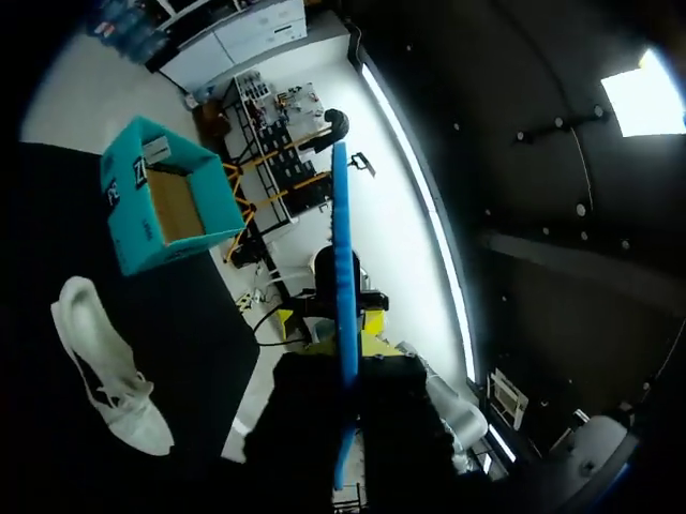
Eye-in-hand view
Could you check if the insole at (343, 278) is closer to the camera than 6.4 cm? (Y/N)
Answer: N.
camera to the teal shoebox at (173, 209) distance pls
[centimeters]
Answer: 49.9 cm.
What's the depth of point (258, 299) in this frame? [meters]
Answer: 2.485 m.
